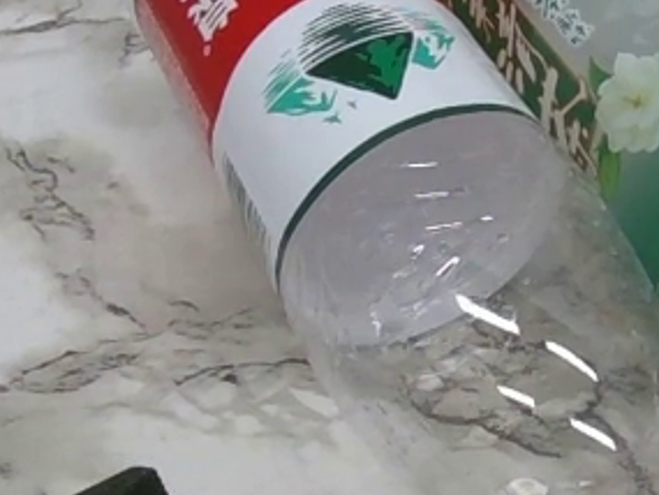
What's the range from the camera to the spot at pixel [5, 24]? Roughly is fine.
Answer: It's about 32 centimeters away.
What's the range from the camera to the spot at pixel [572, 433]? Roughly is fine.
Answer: It's about 17 centimeters away.
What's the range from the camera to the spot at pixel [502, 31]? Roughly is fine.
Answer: It's about 21 centimeters away.
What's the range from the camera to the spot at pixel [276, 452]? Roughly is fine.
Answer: It's about 22 centimeters away.
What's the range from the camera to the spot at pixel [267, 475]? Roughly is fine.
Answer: It's about 21 centimeters away.
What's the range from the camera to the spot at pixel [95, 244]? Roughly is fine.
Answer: It's about 26 centimeters away.
